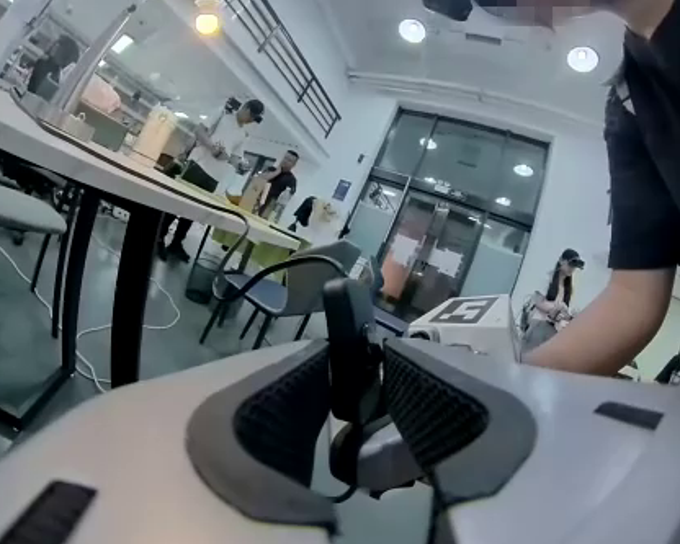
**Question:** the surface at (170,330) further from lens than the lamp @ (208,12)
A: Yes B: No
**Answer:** A: Yes

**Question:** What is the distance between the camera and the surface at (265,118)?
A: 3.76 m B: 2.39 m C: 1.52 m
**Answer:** A: 3.76 m

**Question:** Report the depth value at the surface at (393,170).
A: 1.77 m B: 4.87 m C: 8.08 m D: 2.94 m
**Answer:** B: 4.87 m

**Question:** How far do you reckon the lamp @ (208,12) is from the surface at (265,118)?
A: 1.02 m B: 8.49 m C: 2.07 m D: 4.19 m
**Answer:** D: 4.19 m

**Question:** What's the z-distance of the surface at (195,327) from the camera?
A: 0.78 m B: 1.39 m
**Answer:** B: 1.39 m

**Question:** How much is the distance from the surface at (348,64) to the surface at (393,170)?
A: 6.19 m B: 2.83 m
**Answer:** B: 2.83 m

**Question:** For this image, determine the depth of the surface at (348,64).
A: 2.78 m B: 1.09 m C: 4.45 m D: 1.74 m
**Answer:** C: 4.45 m

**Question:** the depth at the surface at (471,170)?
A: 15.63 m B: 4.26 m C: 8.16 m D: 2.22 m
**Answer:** B: 4.26 m

